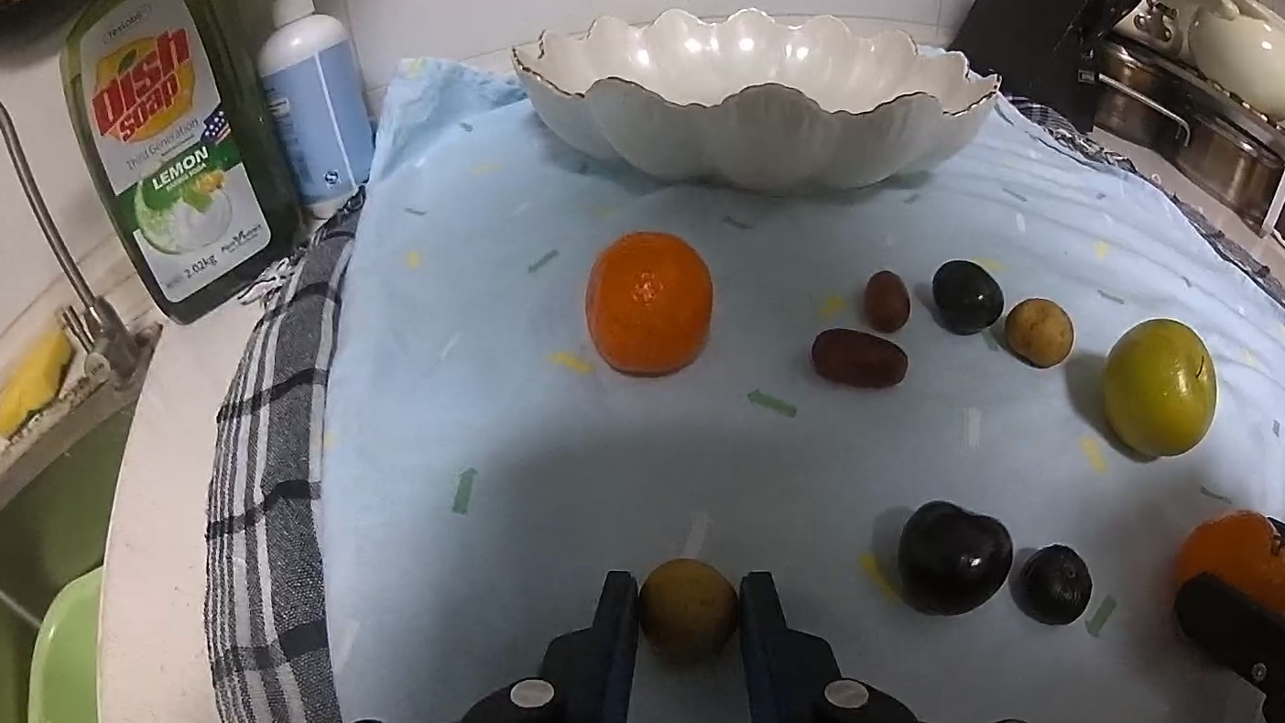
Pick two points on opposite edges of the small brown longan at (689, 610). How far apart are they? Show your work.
Real span ≈ 2.4 cm
Edges: (689, 558), (689, 665)
Span in pixels = 665 - 558 = 107 px
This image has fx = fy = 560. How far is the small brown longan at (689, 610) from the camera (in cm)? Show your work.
Depth = focal length × real span / span in pixels = 560 × 2.4 / 107 = 12.6 cm
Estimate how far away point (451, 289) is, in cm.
21.2
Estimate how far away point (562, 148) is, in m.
0.306
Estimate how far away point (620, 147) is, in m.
0.228
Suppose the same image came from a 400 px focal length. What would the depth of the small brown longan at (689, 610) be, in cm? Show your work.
Depth = focal length × real span / span in pixels = 400 × 2.4 / 107 = 9.0 cm
